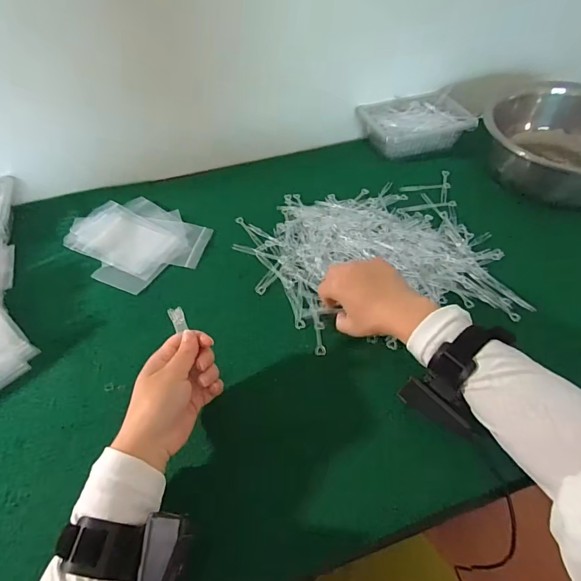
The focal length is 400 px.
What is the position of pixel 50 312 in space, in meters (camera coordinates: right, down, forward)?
(-0.307, 0.028, 0.508)

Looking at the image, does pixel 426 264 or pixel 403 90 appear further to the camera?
pixel 403 90

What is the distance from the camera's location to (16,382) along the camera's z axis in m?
0.438

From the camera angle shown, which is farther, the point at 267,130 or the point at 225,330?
the point at 267,130

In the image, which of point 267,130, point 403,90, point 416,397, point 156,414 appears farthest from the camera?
point 267,130

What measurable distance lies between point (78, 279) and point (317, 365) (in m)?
0.341

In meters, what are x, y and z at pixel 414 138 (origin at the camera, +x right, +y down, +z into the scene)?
(0.204, -0.251, 0.666)

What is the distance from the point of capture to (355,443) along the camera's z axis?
0.393 metres

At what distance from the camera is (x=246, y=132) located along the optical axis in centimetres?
95.6

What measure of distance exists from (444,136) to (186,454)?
0.637 metres

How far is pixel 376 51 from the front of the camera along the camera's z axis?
2.799 ft

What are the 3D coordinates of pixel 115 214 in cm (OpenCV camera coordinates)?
(-26.3, -11.3, 59.8)

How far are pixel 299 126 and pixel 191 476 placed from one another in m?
0.820

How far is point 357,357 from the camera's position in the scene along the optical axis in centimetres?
45.2

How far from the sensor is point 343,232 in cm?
56.9

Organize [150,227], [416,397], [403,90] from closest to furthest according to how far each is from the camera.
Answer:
[416,397] → [150,227] → [403,90]

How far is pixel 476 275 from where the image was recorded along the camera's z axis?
1.741 feet

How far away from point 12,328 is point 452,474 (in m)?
0.491

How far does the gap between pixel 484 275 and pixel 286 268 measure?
0.261 meters

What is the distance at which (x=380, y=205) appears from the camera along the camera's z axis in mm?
621

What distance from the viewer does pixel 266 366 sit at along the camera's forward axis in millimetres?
451

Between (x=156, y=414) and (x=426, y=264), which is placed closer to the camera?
(x=156, y=414)

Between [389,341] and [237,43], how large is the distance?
0.759m
